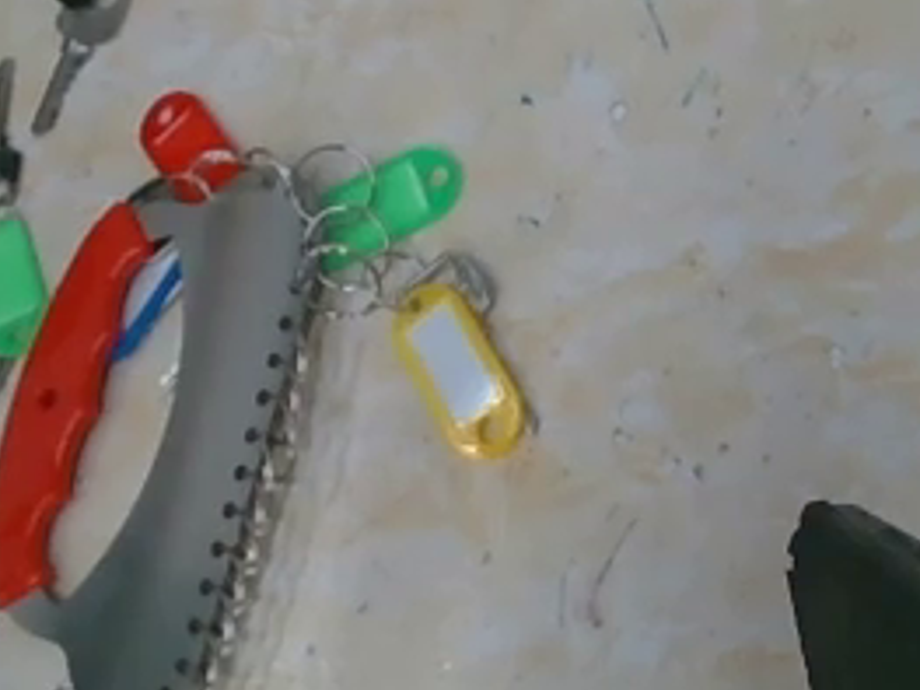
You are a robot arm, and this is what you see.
Q: To tow the green key @ 1,264 further from the centre of the photo, which side of it should the rope be tied to, right or left?
A: Left
Q: Would a leftward swipe starting at the silver key @ 96,26, as seen by the camera, head toward the yellow key @ 460,376?
A: No
Q: Which direction, right or left, should a viewer glance to move from the yellow key @ 460,376 over to the green key @ 1,264 in this picture?
A: Left
